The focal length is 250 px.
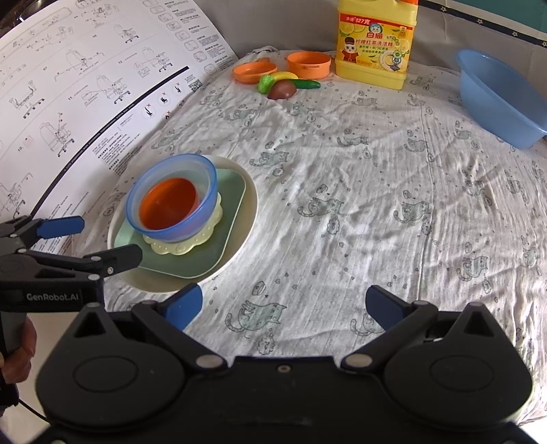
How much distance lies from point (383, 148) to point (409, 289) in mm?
203

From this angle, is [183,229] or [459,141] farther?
[459,141]

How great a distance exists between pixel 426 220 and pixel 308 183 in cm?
14.6

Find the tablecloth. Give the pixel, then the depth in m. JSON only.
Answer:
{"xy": [359, 191], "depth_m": 0.285}

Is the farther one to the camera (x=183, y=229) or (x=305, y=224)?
(x=305, y=224)

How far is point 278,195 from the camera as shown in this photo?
0.289 metres

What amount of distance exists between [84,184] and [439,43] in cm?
80.8

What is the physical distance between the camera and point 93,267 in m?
0.129

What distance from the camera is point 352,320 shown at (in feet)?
0.678

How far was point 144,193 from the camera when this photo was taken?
243 mm

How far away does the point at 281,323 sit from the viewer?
0.686 ft

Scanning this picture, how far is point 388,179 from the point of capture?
0.296 metres

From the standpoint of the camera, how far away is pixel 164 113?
0.450 metres

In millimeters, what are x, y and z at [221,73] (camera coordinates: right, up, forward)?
(-153, 376, 537)

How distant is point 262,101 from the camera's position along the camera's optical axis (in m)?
0.409

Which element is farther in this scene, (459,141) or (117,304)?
(459,141)

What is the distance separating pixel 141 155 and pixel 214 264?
0.268 metres

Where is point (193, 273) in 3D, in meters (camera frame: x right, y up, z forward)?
(-0.084, -0.044, 0.224)
